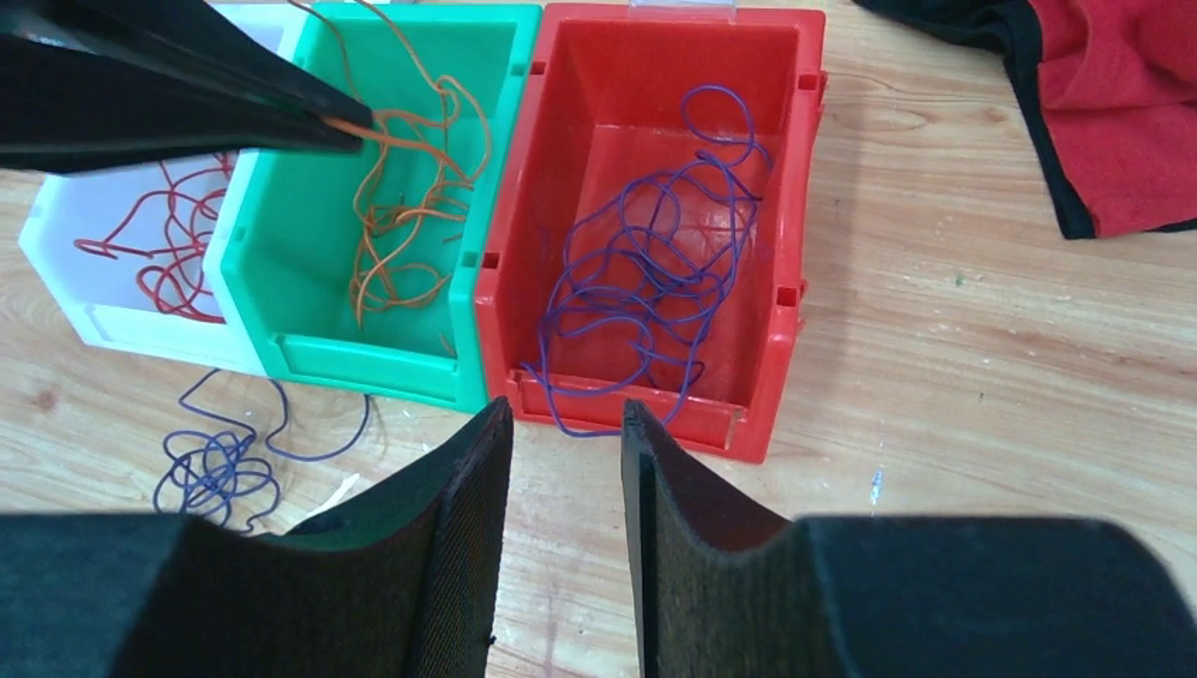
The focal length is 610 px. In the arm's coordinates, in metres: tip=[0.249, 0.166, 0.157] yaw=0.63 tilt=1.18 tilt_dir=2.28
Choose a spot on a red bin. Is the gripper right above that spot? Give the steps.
Red bin: at (791, 171)
Spot straight below the gripper: (641, 467)
Gap right in the image ≈ 0.069 m
Gap up in the image ≈ 0.101 m
Image right, in the arm's axes = (cos(yaw), sin(yaw)) = (cos(0.63), sin(0.63)) = (0.808, 0.589)
Image up, in the arm's axes = (-sin(yaw), cos(yaw)) = (-0.589, 0.808)
Move = gap right * image right + gap up * image up = 0.069 * (0.808, 0.589) + 0.101 * (-0.589, 0.808) = (-0.004, 0.122) m
Goal = tip + move = (0.249, 0.166) + (-0.004, 0.122) = (0.245, 0.288) m
Distance to move = sqrt((-0.004)^2 + 0.122^2) = 0.122 m
Lined up (within 0.02 m)? 0.122 >= 0.02, so no
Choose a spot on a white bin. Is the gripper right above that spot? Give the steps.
White bin: at (83, 317)
Spot straight below the gripper: (641, 467)
Gap right in the image ≈ -0.288 m
Gap up in the image ≈ 0.077 m
Image right, in the arm's axes = (cos(yaw), sin(yaw)) = (cos(0.63), sin(0.63)) = (0.808, 0.589)
Image up, in the arm's axes = (-sin(yaw), cos(yaw)) = (-0.589, 0.808)
Move = gap right * image right + gap up * image up = -0.288 * (0.808, 0.589) + 0.077 * (-0.589, 0.808) = (-0.278, -0.107) m
Goal = tip + move = (0.249, 0.166) + (-0.278, -0.107) = (-0.029, 0.059) m
Distance to move = sqrt((-0.278)^2 + (-0.107)^2) = 0.298 m
Lined up (within 0.02 m)? 0.298 >= 0.02, so no
